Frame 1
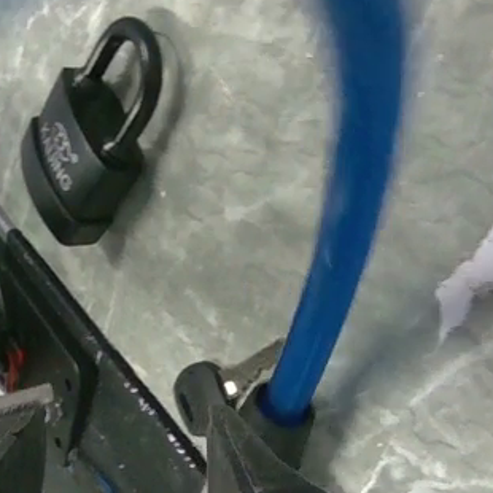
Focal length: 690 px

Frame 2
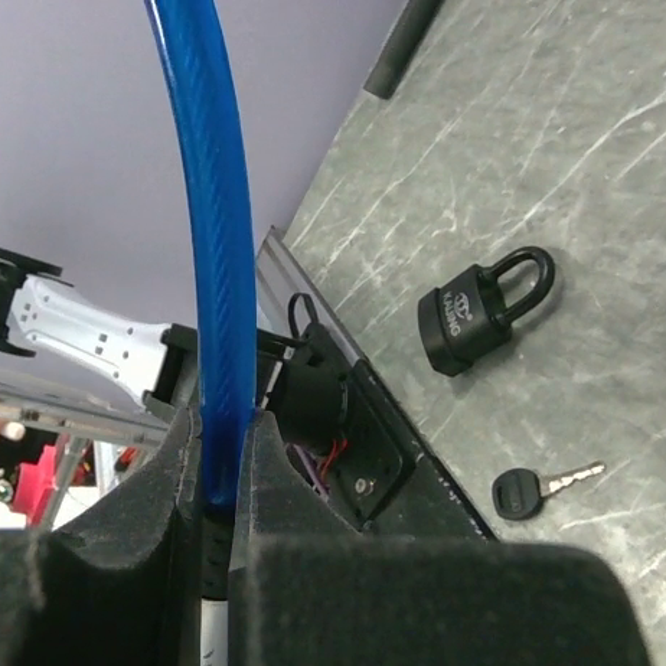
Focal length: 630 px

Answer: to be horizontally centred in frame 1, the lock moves right.
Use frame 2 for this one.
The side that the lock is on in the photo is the right.
